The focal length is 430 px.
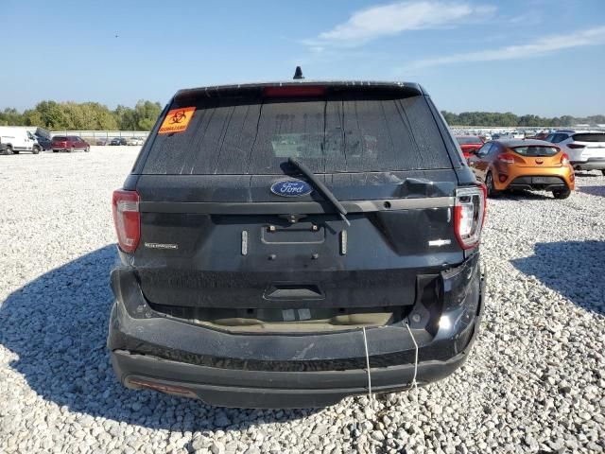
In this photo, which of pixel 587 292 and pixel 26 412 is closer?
pixel 26 412

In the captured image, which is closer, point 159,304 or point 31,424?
point 159,304

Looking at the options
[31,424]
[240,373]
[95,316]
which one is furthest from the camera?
[95,316]

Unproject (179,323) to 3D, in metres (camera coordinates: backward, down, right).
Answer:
(-2.13, 0.48, -0.61)

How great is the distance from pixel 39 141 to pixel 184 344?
45.1 meters

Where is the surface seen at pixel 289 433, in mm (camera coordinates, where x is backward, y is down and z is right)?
(-2504, 1193, -74)

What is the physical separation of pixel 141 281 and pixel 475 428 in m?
2.05

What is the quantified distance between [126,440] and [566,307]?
3937 mm

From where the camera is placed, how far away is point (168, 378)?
205 centimetres

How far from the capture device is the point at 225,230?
204 cm

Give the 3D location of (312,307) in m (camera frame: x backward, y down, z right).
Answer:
(-2.08, 0.39, 0.05)

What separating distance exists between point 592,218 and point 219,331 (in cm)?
879

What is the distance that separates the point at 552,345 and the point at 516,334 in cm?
27

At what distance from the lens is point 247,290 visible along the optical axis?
81.2 inches

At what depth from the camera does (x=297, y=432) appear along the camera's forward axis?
251 cm

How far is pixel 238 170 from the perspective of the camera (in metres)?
2.11

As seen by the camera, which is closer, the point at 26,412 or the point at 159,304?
the point at 159,304

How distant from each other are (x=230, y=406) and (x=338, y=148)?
53.5 inches

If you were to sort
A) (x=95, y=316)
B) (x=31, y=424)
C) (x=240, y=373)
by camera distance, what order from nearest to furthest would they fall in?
1. (x=240, y=373)
2. (x=31, y=424)
3. (x=95, y=316)

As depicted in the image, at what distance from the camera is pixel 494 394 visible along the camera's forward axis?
283 cm

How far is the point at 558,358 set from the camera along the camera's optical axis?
3260 mm

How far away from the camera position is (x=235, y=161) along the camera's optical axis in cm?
214

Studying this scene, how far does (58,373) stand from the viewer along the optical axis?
10.3 feet
